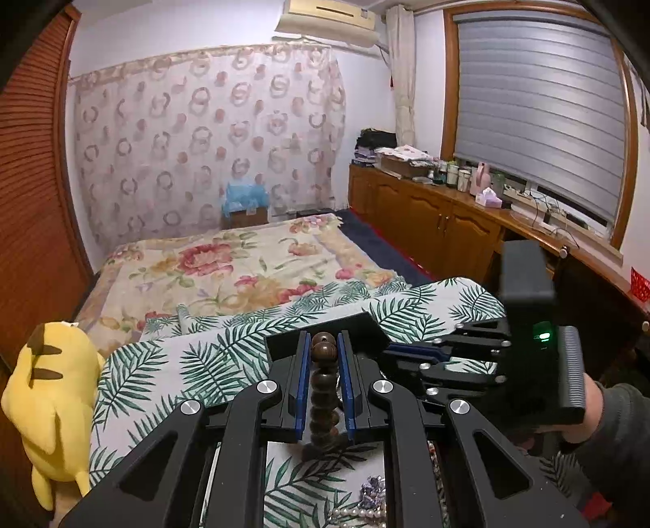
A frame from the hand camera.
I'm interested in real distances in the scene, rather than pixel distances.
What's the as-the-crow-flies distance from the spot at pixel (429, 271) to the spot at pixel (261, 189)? Approximately 1.45 m
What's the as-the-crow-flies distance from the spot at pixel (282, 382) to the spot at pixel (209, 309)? Approximately 0.78 m
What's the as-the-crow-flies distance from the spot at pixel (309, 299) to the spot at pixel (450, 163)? Approximately 1.61 m
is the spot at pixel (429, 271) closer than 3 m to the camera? Yep
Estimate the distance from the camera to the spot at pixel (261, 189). Approximately 1.93 m
